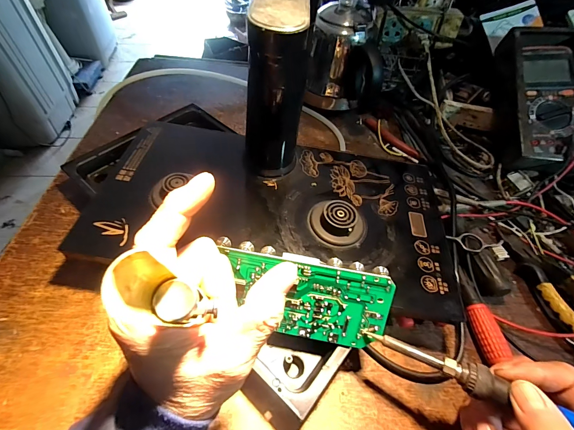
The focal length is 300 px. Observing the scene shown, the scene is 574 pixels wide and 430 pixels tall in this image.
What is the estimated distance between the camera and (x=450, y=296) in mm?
283

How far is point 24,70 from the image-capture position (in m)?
1.24

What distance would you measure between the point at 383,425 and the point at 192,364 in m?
0.19

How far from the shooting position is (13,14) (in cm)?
120.1

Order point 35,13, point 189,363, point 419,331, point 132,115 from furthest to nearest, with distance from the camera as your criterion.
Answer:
1. point 35,13
2. point 132,115
3. point 419,331
4. point 189,363

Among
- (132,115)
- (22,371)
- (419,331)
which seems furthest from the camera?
(132,115)

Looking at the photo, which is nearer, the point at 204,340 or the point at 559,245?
the point at 204,340

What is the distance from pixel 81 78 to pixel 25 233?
5.847ft

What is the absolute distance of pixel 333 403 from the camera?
265 mm

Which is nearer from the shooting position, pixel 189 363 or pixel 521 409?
pixel 189 363

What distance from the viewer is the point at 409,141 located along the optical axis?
1.592 feet

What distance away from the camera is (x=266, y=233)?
0.975 feet

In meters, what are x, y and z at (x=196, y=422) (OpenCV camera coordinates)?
(-0.051, 0.116, 0.172)

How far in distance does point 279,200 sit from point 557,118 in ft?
1.35

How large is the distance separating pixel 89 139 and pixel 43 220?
0.450 ft

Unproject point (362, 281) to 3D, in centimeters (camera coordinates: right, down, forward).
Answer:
(5.9, 5.2, 24.2)

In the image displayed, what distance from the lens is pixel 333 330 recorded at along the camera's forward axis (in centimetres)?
25.6

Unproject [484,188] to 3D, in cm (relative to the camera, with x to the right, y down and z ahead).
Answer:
(28.5, -4.0, 44.5)

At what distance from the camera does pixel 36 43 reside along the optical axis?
1329 millimetres

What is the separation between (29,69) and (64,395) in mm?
1626

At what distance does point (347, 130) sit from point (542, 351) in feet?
1.18

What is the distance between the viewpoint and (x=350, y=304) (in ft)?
0.81

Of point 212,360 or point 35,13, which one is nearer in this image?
point 212,360
